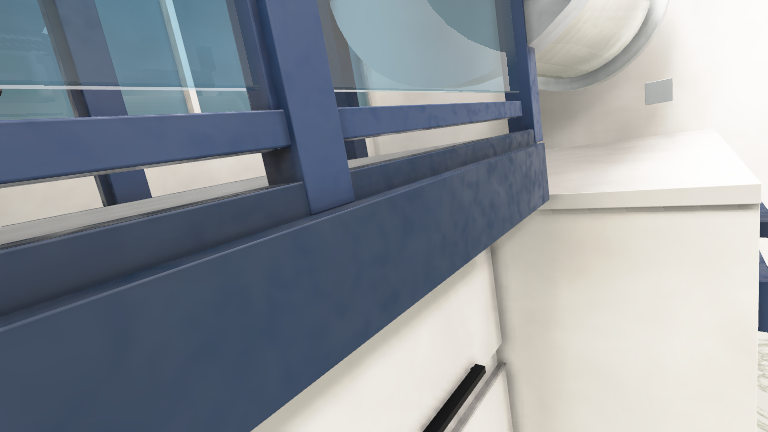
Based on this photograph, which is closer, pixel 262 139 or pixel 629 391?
pixel 262 139

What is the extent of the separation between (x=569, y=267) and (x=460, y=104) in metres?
0.509

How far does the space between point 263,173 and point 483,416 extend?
1889mm

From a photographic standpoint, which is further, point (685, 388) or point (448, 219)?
point (685, 388)

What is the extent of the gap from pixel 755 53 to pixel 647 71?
1.286ft

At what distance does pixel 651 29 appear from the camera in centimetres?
154.2

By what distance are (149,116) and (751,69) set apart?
2.378m

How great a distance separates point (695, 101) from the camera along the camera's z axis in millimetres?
1786

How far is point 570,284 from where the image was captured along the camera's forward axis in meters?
0.831

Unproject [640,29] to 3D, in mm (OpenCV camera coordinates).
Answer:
(1105, -804, 1564)

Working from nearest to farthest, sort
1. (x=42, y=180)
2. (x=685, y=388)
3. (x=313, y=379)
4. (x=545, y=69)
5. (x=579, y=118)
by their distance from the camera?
1. (x=42, y=180)
2. (x=313, y=379)
3. (x=685, y=388)
4. (x=545, y=69)
5. (x=579, y=118)

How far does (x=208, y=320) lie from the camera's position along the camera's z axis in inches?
8.56

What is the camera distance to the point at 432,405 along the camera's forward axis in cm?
71.3

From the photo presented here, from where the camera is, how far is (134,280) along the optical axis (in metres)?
0.193

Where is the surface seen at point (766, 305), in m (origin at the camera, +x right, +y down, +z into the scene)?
(0.686, 0.161, 0.651)

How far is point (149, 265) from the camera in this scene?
21.6 centimetres

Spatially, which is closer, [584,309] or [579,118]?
[584,309]

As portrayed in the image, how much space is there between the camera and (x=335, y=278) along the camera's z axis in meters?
0.296

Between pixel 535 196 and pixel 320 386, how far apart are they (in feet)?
1.647

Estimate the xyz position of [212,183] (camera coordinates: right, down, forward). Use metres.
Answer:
(-0.967, -0.183, 2.047)

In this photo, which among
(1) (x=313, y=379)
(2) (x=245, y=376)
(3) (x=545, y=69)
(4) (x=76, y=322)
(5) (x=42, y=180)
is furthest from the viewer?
(3) (x=545, y=69)

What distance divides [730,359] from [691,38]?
1.746 metres

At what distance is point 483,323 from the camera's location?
35.26 inches
